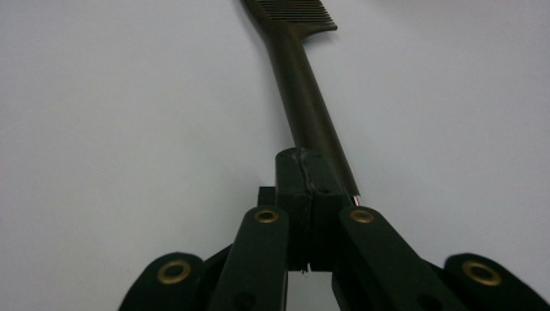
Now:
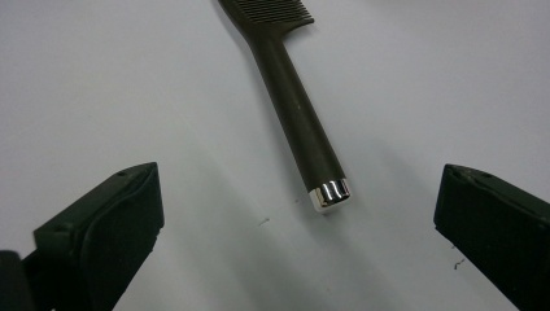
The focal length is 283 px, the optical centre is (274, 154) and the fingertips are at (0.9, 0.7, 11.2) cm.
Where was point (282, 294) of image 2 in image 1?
out of view
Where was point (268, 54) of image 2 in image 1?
[284, 53]
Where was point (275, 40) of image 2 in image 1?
[293, 38]
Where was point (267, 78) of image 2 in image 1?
[280, 77]
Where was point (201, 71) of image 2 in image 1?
[211, 70]
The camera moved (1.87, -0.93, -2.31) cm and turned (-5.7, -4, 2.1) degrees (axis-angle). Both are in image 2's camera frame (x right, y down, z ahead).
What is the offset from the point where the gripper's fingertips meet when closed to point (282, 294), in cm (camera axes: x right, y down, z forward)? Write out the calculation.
In image 1: out of view, so can't triangulate
Depth by eye: about 12.6 cm
Right of the camera = (x - centre x) * depth / focal length = (282 - 274) * 12.6 / 283 = 0.4 cm
Down from the camera = (y - centre y) * depth / focal length = (294 - 154) * 12.6 / 283 = 6.2 cm
Offset = (right, down, depth) - fingertips = (0.4, 6.2, 12.6) - (0.9, 0.7, 11.2) = (-0.5, 5.5, 1.4) cm
Between the fingers? no
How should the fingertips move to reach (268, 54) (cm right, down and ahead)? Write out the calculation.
In image 1: (284, 53)
Lens distortion: small
With the camera's turn undone = (284, 53) rotated by (5.7, 4, -2.1) degrees = (300, 19)
Parallax in y = 19 - 54 = -35 px
Pixels from centre = 19 - 154 = -135 px
Depth = (focal length * move down - pixels from centre * move ahead) / parallax = (283 * (-0.93) - (-135) * (-2.31)) / (-35) = (-263.19 - 311.85) / (-35) = -575.04 / (-35) = 16.4 cm
Right of the camera = (x - centre x) * depth / focal length = (268 - 274) * 16.4 / 283 = -0.3 cm
Down from the camera = (y - centre y) * depth / focal length = (54 - 154) * 16.4 / 283 = -5.8 cm
Offset = (right, down, depth) - fingertips = (-0.3, -5.8, 16.4) - (0.9, 0.7, 11.2) = (-1.2, -6.5, 5.2) cm
Between the fingers? no
